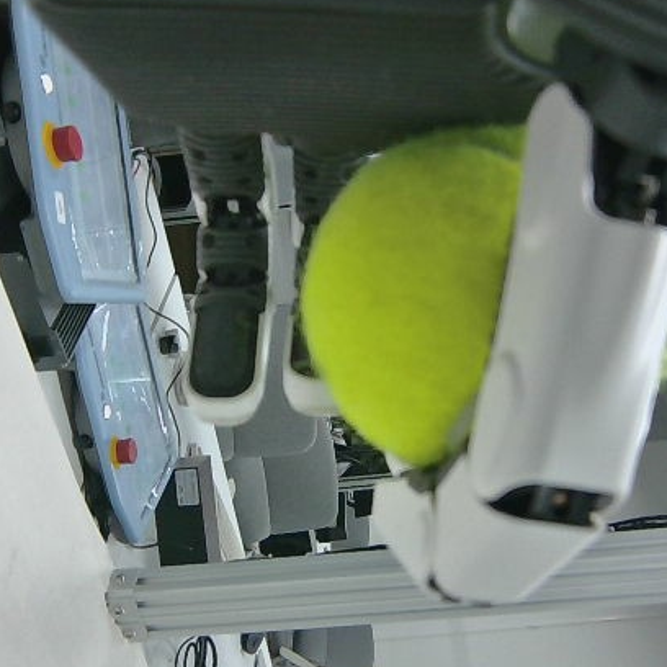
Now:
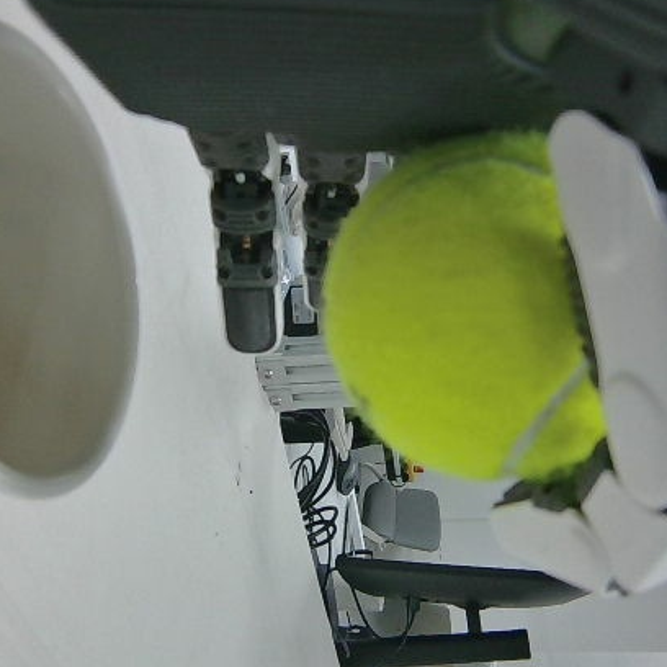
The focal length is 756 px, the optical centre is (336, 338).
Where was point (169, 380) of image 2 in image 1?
out of view
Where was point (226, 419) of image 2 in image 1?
out of view
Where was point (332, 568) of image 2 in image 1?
out of view
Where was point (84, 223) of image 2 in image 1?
out of view
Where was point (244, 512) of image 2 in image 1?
out of view
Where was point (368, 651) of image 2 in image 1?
out of view
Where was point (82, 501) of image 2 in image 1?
out of view
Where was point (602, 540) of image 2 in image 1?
on the gripper
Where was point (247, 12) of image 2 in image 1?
on the gripper
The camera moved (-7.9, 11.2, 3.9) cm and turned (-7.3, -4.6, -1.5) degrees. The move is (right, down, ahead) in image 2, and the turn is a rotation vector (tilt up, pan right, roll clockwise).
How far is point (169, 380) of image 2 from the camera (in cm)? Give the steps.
Same point in image 1: out of view, so can't triangulate
Depth by eye ≈ 45.7 cm
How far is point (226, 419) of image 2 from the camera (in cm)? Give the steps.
Same point in image 1: out of view, so can't triangulate
Depth by eye ≈ 56.2 cm
